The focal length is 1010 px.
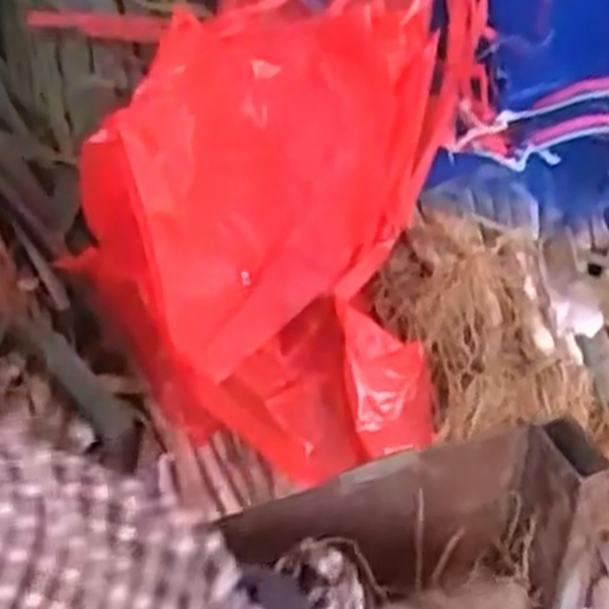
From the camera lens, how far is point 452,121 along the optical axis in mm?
869

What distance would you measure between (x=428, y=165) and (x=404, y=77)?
0.084m

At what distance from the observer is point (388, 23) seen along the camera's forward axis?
0.877 metres

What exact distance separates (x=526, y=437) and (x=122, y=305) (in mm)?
426

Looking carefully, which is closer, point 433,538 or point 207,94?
point 433,538

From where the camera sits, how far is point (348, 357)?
77.5 cm

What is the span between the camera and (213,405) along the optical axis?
2.552 feet

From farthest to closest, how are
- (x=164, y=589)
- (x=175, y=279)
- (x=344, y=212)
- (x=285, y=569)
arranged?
(x=344, y=212) → (x=175, y=279) → (x=285, y=569) → (x=164, y=589)

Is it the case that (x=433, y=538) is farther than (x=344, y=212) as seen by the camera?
No

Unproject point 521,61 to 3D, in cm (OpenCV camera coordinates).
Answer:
(20.7, -23.3, 94.1)

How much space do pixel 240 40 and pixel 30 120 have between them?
19.6cm

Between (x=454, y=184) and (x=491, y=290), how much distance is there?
10.6cm

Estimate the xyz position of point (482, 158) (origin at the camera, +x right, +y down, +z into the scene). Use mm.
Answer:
(156, -128, 872)

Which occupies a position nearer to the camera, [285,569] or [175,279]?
[285,569]

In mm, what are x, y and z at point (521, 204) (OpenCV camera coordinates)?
(190, -87, 871)

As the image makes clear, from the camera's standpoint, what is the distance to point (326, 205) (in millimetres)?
861

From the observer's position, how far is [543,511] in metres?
0.479

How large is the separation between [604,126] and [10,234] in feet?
1.697

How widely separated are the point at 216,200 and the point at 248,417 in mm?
175

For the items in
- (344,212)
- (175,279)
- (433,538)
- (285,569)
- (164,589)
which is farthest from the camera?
(344,212)

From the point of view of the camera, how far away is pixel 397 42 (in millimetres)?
865

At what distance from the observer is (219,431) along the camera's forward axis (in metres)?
0.799

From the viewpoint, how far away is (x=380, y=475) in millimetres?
458
